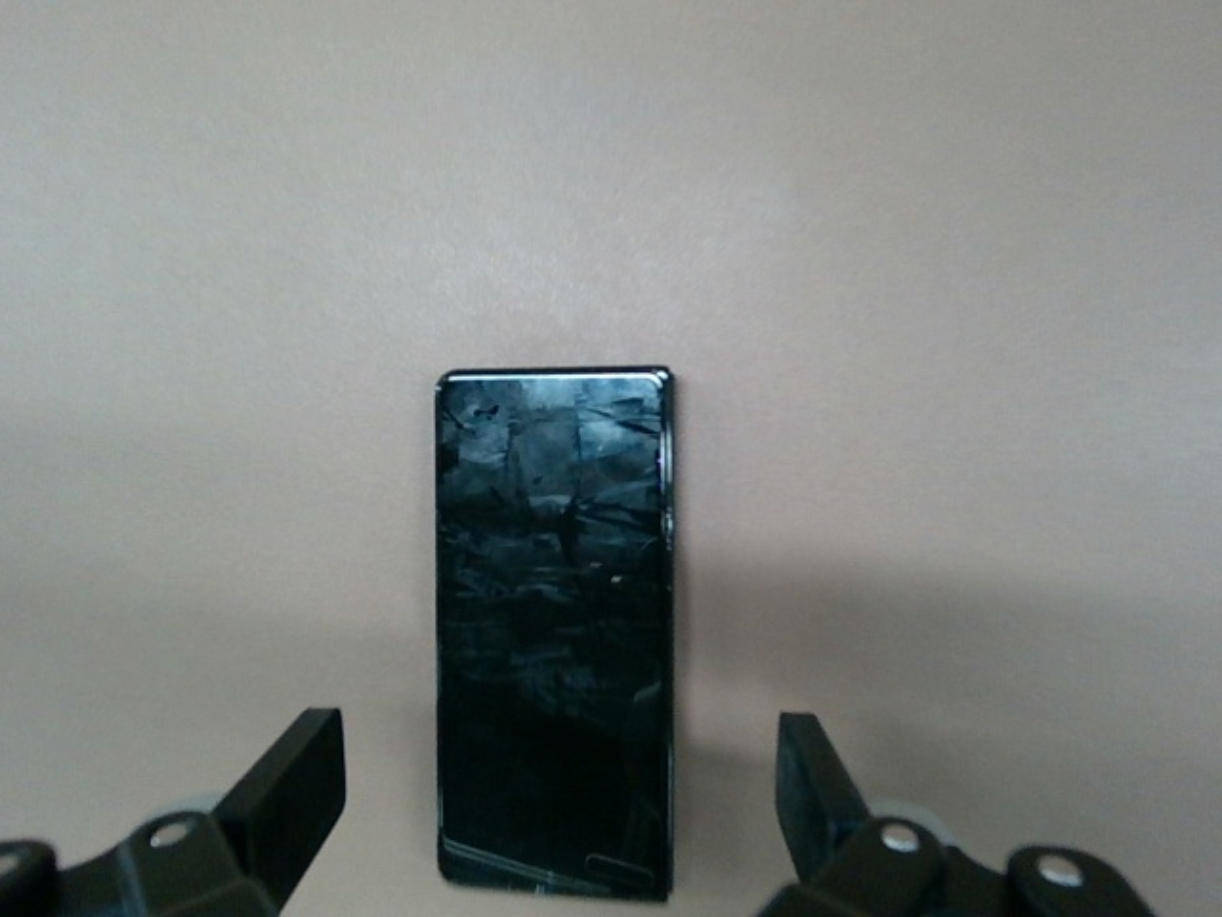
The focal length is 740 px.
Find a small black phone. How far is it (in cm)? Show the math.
Pixel: (554, 457)
Edges: (438, 633), (673, 633)
Apparent size = 673 - 438 = 235 px
Real size: about 7.0 cm
Depth = focal length * real size / apparent size = 740 * 7.0 / 235 = 22.0 cm
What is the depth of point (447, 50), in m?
0.230
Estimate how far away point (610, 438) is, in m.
0.213
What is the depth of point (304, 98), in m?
0.237
